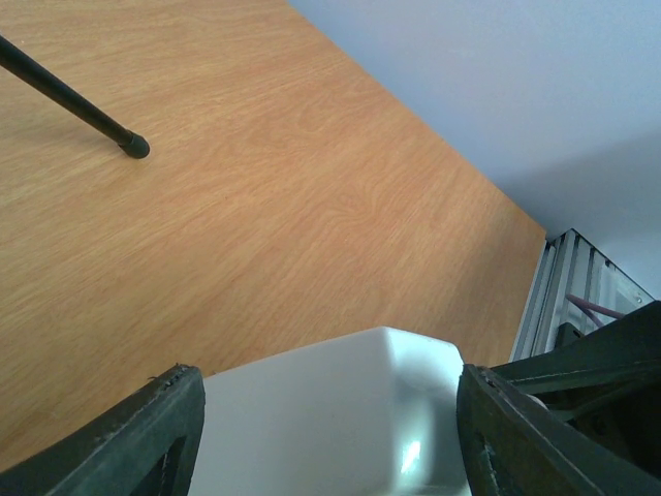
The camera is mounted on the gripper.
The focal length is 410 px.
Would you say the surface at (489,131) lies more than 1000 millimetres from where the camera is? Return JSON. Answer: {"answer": false}
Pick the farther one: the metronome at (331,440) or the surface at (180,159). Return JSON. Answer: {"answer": "surface at (180,159)"}
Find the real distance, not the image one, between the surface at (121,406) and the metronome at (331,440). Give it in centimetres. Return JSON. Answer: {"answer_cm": 4.8}
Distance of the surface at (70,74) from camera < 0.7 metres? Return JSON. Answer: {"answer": true}
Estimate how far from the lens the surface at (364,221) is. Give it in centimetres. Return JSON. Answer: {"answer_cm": 42.4}
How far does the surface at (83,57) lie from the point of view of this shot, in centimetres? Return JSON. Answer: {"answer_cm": 37.3}
